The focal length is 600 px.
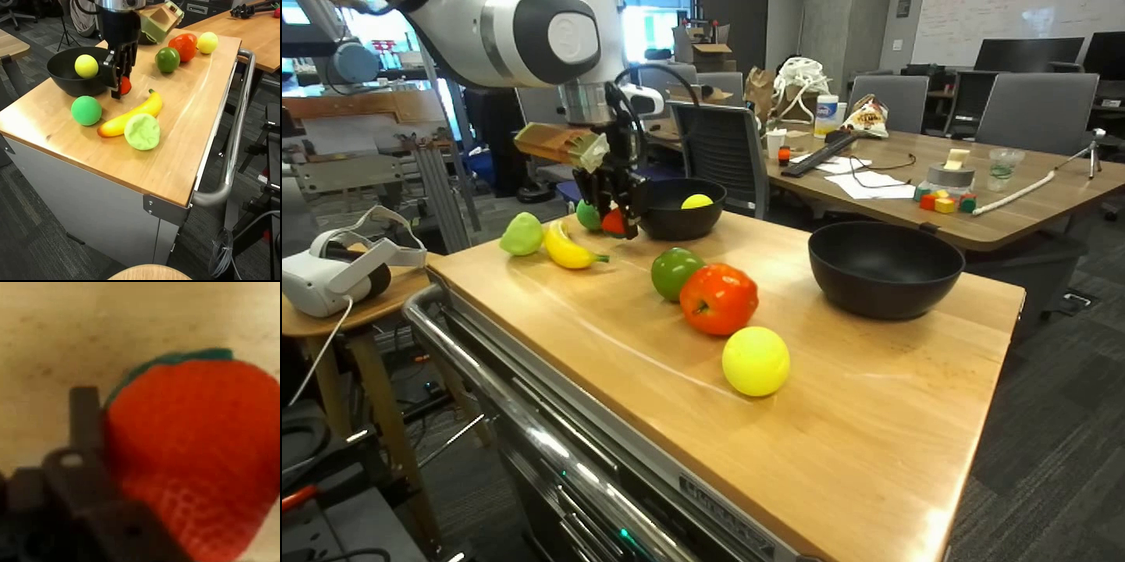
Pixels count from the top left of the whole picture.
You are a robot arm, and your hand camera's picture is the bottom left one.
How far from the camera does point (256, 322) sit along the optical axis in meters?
0.176

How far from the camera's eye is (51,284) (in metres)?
0.163

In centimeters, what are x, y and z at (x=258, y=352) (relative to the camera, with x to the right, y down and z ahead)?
(3.5, -2.1, 18.2)

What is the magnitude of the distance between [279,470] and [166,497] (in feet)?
0.098

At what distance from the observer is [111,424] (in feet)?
0.502

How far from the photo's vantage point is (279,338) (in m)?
0.180

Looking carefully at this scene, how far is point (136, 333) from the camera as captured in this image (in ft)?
0.570

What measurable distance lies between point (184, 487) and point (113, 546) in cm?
5.4

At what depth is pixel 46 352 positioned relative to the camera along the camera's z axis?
0.569ft

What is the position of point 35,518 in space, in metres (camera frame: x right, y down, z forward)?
(-0.021, 0.019, 0.120)

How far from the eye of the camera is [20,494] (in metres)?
0.124

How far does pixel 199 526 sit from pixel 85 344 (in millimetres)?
62

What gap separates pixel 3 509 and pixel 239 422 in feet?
0.199

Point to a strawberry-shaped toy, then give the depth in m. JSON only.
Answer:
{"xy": [204, 466], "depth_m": 0.144}

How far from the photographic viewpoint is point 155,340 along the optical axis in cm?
17.6
